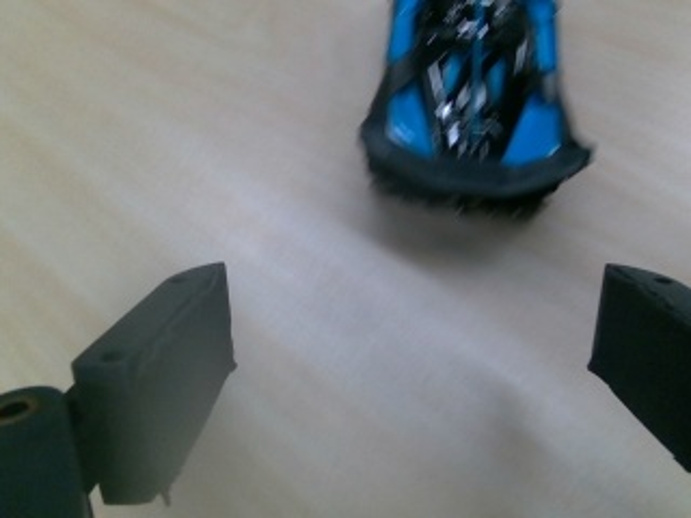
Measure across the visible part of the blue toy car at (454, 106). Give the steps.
Actual size ≈ 6.0 cm
Endpoints: (372, 106), (562, 106)
Apparent size = 562 - 372 = 190 px
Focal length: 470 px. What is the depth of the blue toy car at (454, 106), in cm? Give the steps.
Distance from the camera = focal length * actual size / apparent size = 470 * 6.0 / 190 = 14.8 cm
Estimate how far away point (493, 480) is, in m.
0.12
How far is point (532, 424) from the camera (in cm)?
12.9
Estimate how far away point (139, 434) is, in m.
0.06
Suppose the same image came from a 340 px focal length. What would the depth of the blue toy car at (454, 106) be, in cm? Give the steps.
Distance from the camera = focal length * actual size / apparent size = 340 * 6.0 / 190 = 10.7 cm
